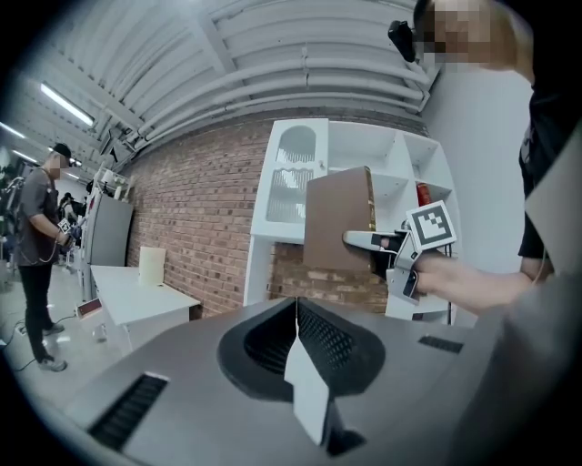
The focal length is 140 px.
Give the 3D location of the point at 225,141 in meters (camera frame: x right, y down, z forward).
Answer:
(-0.660, -0.880, 1.111)

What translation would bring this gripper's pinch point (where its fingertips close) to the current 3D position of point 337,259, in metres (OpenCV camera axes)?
(0.084, 0.004, 0.163)

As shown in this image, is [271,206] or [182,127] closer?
[271,206]

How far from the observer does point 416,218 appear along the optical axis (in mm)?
165

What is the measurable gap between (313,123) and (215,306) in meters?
1.318

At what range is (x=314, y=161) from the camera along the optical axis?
0.574 meters

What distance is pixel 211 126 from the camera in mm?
1215

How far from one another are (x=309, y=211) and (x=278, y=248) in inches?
21.55

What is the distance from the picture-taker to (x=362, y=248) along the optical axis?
0.229 metres

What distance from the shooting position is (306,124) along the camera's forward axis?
60.8 cm

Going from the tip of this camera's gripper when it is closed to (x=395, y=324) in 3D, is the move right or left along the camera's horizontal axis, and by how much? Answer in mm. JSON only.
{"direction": "right", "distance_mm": 48}

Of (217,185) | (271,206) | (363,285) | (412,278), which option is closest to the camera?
(412,278)

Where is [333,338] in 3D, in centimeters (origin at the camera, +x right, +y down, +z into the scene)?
(2.3, 6.0, 6.5)

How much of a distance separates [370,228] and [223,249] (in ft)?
3.106

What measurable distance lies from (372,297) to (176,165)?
218.6 centimetres

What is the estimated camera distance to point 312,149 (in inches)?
23.44

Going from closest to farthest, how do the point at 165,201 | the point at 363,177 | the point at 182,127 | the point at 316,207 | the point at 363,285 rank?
the point at 363,177 < the point at 316,207 < the point at 363,285 < the point at 165,201 < the point at 182,127

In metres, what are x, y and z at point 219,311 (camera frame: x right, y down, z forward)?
(-0.532, 0.576, 0.844)

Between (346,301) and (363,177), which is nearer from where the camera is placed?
(363,177)

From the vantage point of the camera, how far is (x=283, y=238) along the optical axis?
22.68 inches

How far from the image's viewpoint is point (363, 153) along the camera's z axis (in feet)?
2.518

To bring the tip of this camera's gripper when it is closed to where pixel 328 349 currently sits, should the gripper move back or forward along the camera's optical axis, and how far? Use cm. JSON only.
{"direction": "back", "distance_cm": 4.2}

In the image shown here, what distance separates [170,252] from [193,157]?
997mm

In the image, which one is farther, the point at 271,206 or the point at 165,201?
the point at 165,201

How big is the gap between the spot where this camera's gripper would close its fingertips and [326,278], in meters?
0.727

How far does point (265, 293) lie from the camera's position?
2.464 ft

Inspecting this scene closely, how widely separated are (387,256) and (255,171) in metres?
1.029
